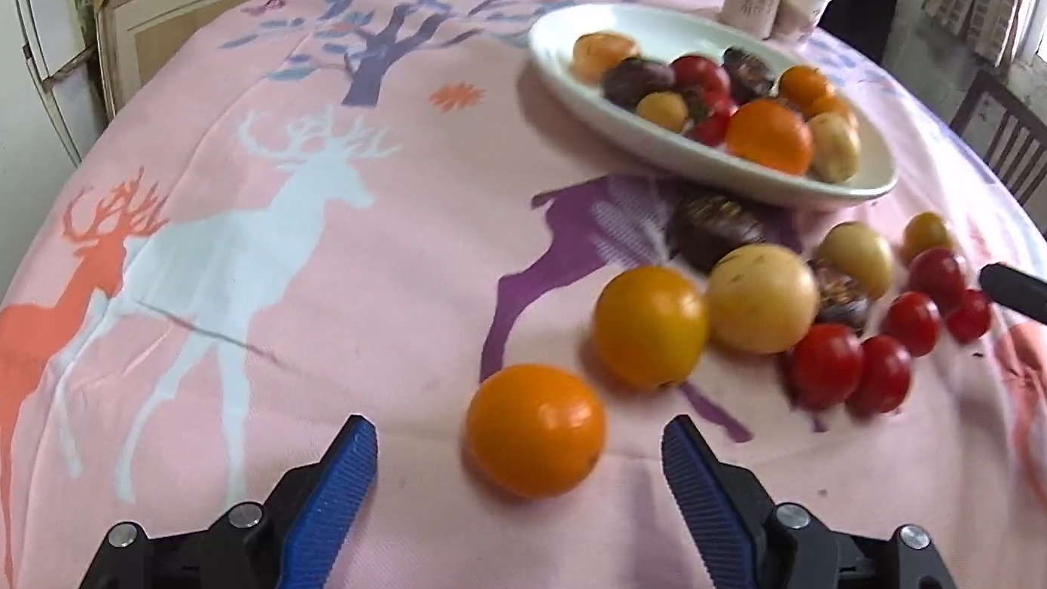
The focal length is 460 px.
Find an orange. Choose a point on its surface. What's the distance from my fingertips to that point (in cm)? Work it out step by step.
Where the fingertips would meet: pixel (517, 425), depth: about 13.1 cm
Orange: pixel (533, 430), depth: about 10.9 cm
Ahead = object depth - fingertip depth = 10.9 - 13.1 = -2.2 cm
Right of the fingertips: about 0.4 cm
Down from the fingertips: about -0.5 cm
Distance = sqrt(ahead^2 + right^2 + down^2) = sqrt((-2.2)^2 + 0.4^2 + (-0.5)^2) = 2.3 cm
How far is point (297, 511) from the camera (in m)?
0.074
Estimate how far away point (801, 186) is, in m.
0.172
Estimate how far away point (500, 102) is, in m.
0.260
